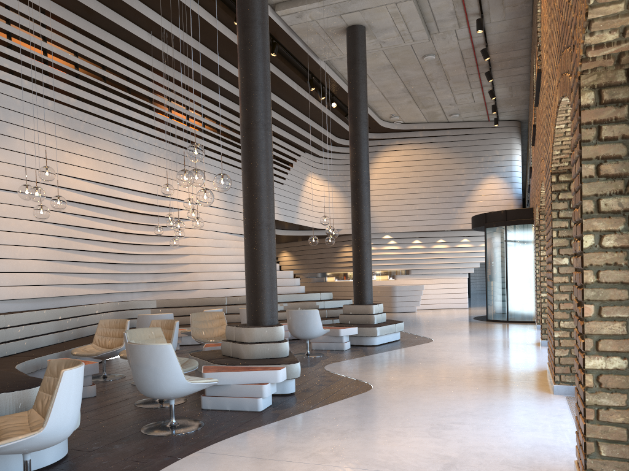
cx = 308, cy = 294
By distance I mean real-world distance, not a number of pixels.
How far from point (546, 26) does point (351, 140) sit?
4.99 metres

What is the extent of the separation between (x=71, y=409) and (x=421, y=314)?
571 inches

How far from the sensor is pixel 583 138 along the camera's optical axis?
2.72 m

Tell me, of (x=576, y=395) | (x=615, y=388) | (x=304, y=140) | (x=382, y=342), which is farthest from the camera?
(x=304, y=140)

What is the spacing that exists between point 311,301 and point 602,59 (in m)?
9.58

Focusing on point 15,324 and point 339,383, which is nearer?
point 339,383

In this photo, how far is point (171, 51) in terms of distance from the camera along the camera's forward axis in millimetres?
9944

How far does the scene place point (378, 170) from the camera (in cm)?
1809

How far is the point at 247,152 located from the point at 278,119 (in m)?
8.47

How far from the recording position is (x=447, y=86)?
14.1m

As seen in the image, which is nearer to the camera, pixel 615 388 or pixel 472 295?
pixel 615 388

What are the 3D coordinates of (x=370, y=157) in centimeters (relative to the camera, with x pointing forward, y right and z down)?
(1808, 209, -457)

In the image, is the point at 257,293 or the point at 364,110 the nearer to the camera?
the point at 257,293

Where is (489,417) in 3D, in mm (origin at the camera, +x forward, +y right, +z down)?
(4644, 1558, 1059)

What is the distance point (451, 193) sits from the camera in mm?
17769

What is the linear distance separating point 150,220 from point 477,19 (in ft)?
23.7

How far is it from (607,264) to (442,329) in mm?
9620

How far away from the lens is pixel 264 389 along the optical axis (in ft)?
16.8

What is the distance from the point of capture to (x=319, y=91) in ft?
44.3

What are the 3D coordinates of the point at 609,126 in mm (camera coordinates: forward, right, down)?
(2679, 1491, -829)

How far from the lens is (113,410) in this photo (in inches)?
210

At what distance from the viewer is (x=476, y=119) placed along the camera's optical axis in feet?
56.4

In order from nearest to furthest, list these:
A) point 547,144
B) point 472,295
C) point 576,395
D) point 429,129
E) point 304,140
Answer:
1. point 576,395
2. point 547,144
3. point 304,140
4. point 429,129
5. point 472,295
